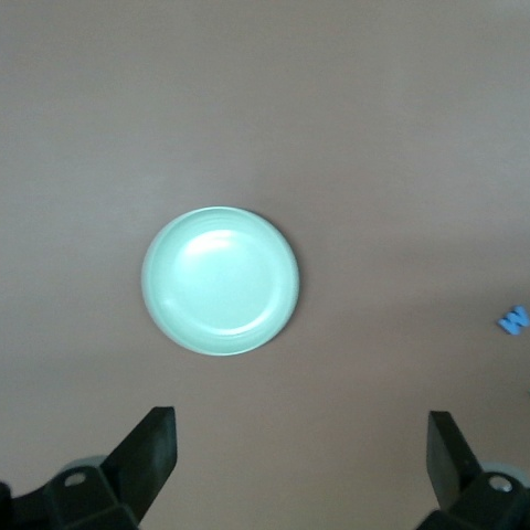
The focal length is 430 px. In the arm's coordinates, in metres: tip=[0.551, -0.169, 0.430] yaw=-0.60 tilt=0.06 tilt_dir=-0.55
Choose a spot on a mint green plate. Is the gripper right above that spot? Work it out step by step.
Mint green plate: pixel (219, 271)
Where the gripper would land: (304, 288)
Gap right in the image ≈ -0.117 m
Gap up in the image ≈ 0.027 m
Image right, in the arm's axes = (cos(yaw), sin(yaw)) = (cos(-0.60), sin(-0.60)) = (0.825, -0.565)
Image up, in the arm's axes = (-sin(yaw), cos(yaw)) = (0.565, 0.825)
Move = gap right × image right + gap up × image up = -0.117 × (0.825, -0.565) + 0.027 × (0.565, 0.825) = (-0.081, 0.088) m
Target = tip + move = (0.551, -0.169) + (-0.081, 0.088) = (0.470, -0.081) m
Length of the move = √((-0.081)² + 0.088²) = 0.120 m
Lined up (within 0.02 m)? 0.120 ≥ 0.02, so no
